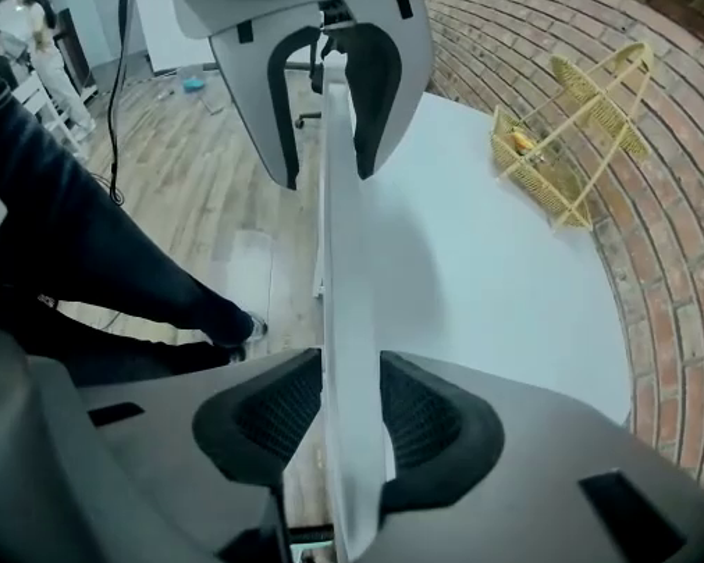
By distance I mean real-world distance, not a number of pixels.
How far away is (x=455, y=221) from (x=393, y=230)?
0.319 ft

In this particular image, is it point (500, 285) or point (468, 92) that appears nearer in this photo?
point (500, 285)

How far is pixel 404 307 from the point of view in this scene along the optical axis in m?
0.180

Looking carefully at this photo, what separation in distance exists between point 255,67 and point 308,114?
1.549 meters

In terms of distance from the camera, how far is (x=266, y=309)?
0.863 m

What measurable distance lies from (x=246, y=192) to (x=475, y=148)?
108.4 centimetres

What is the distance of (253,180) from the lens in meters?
1.038

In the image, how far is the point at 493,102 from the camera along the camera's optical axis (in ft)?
1.730

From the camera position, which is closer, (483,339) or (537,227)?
(483,339)

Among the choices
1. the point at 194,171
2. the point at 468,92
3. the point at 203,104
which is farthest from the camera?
the point at 203,104

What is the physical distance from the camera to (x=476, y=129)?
35.0cm

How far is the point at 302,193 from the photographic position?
42.28 inches

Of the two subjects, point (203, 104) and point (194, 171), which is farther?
point (203, 104)

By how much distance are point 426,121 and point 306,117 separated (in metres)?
1.290

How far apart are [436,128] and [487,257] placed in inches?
10.60

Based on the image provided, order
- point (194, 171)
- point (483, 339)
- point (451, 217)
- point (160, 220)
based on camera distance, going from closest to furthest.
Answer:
point (483, 339)
point (451, 217)
point (160, 220)
point (194, 171)

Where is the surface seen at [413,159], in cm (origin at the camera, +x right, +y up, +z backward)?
(9.1, 17.5, -26.8)

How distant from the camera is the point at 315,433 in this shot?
0.745 metres

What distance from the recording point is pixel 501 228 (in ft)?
0.842

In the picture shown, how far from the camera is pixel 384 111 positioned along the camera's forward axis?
9.3cm

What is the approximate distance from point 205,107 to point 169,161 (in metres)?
0.671

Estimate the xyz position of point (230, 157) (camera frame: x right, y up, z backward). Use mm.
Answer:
(-753, 739, -1052)

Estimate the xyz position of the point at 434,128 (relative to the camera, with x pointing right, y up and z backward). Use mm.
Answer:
(154, 276, -313)
